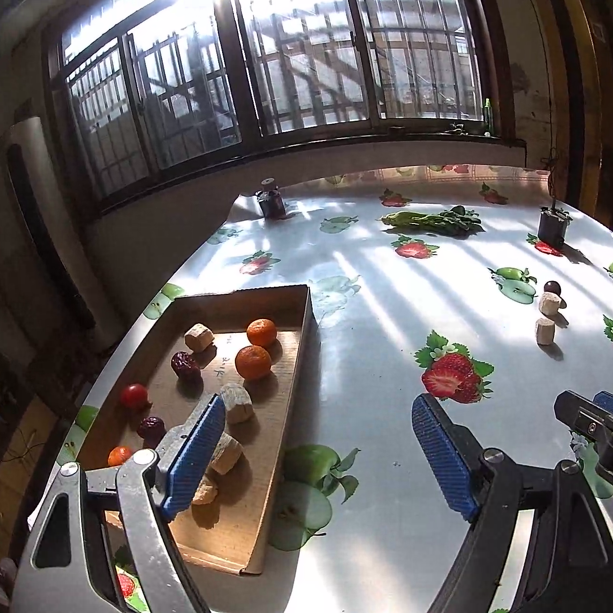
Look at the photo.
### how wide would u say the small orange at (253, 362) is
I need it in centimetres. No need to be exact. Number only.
4

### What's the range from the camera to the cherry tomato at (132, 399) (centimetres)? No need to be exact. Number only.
26

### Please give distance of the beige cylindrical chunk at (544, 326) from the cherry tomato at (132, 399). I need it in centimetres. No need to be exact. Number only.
44

